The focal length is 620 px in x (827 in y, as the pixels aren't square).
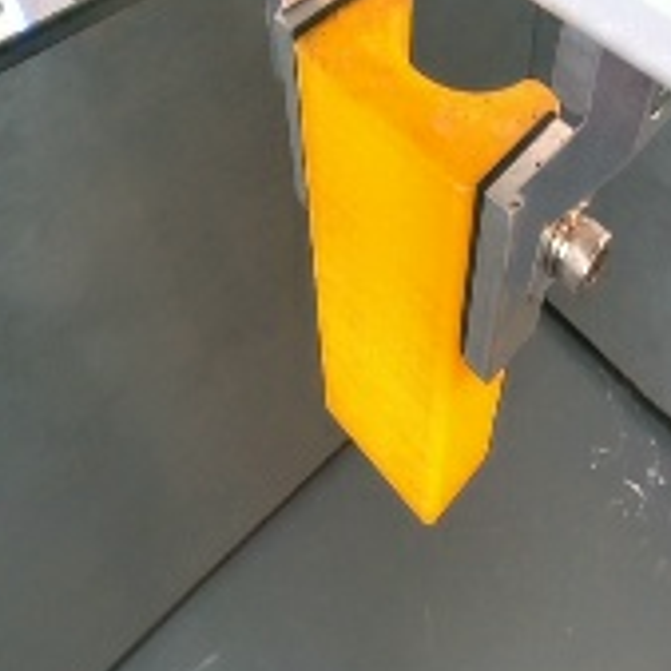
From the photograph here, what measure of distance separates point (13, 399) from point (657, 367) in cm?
35.7

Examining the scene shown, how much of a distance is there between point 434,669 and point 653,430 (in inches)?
7.13

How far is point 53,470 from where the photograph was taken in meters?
0.301

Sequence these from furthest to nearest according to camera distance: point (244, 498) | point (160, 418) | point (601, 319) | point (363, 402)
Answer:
point (601, 319) → point (244, 498) → point (160, 418) → point (363, 402)

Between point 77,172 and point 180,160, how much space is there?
49mm

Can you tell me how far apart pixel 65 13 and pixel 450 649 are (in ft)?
1.000

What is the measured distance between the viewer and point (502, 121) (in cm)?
11.3

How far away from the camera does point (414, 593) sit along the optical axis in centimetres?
33.3

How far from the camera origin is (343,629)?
325 mm

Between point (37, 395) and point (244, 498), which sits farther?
point (244, 498)

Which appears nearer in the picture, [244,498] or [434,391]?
[434,391]

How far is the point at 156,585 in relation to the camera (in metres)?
0.324

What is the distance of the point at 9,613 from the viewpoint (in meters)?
0.294

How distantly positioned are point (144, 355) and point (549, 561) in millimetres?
234

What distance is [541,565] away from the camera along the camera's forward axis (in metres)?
0.336

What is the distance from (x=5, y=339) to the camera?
0.956 ft

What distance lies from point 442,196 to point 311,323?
0.822 feet

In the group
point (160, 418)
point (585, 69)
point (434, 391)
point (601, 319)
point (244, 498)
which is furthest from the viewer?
point (601, 319)

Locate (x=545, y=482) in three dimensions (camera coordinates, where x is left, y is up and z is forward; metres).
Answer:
(-0.126, -0.066, 0.361)

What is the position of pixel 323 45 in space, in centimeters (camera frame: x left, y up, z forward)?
(0.2, 4.4, 12.8)

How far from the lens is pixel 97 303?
0.309m

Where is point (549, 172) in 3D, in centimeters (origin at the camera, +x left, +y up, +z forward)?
(-3.6, 2.1, 10.3)

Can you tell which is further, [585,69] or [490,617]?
[490,617]
